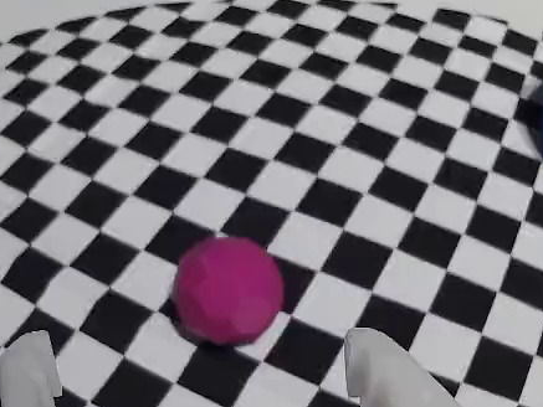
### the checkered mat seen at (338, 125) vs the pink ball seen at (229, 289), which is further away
It's the checkered mat.

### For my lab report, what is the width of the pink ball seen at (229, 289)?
Around 3 cm, I'd say.

